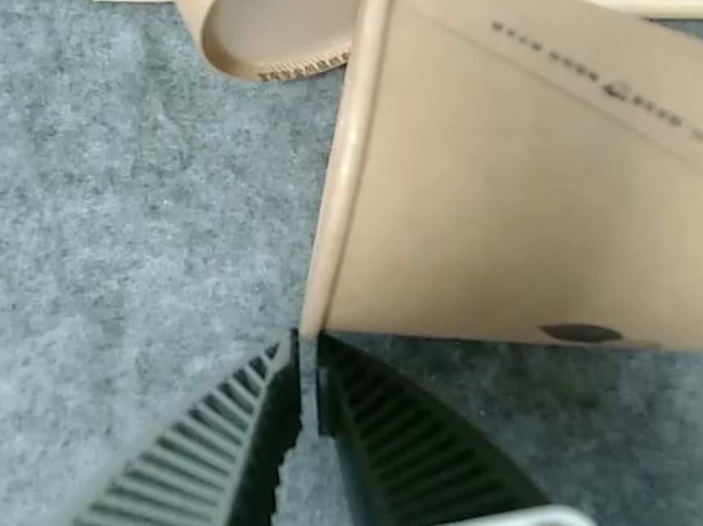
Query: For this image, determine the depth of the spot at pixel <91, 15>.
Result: 6.4 inches
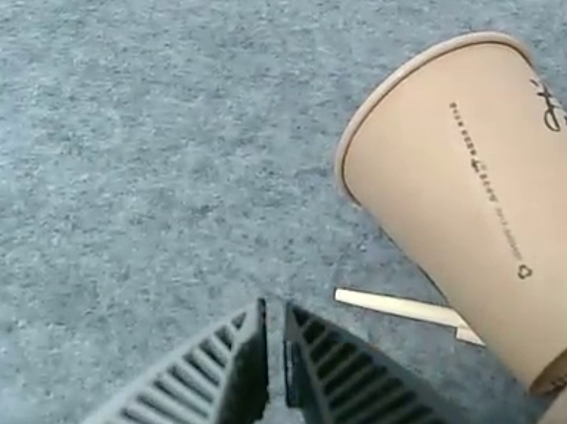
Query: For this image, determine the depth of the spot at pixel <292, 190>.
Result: 9.8 inches
